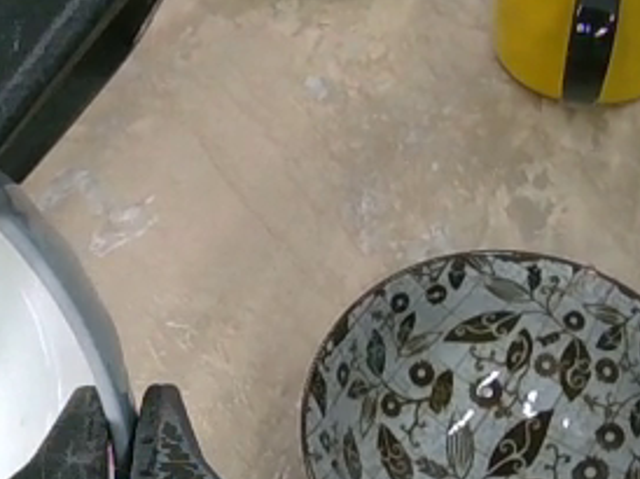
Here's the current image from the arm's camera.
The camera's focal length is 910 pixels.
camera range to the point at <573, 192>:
38 cm
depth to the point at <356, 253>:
37 cm
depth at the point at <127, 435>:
12 cm
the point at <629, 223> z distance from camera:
37 cm
